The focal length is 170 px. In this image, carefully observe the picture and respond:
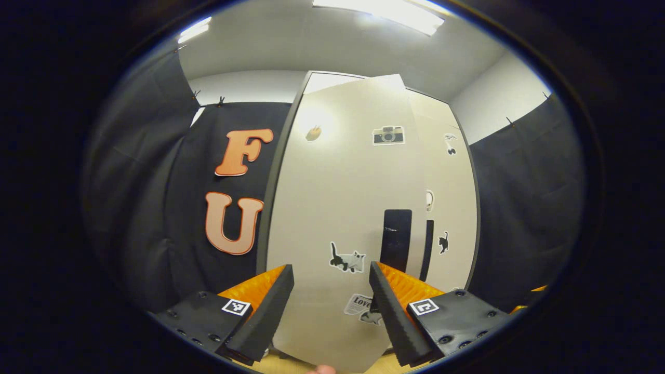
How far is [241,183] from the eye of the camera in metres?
0.749

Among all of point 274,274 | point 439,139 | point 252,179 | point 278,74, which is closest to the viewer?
point 274,274

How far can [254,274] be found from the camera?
0.662 m

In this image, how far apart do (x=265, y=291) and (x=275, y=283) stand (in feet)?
0.049

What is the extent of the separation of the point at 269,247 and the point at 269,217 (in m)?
0.063

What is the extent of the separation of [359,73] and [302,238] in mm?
2061

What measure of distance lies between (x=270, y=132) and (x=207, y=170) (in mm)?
440

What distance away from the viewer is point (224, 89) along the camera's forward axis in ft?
3.307

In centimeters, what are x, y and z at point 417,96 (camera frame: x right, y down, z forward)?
(29.2, -36.1, 42.2)

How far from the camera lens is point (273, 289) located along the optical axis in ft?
0.313

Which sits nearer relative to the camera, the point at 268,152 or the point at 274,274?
the point at 274,274

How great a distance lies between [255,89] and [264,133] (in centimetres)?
77.8

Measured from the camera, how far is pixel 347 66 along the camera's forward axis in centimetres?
138.9

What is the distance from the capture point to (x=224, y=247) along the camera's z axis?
655 mm

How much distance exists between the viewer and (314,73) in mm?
440

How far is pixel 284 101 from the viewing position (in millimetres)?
1051

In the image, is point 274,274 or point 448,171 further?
point 448,171

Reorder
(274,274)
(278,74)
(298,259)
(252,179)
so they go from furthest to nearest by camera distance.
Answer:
1. (278,74)
2. (252,179)
3. (298,259)
4. (274,274)

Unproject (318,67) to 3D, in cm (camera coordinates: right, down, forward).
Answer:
(-15.4, -166.1, 145.7)

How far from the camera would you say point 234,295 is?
0.074 meters

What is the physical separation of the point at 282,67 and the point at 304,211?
7.068 feet

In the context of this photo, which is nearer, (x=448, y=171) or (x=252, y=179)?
(x=448, y=171)

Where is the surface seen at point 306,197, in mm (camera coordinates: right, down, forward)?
(-45, 15, 294)
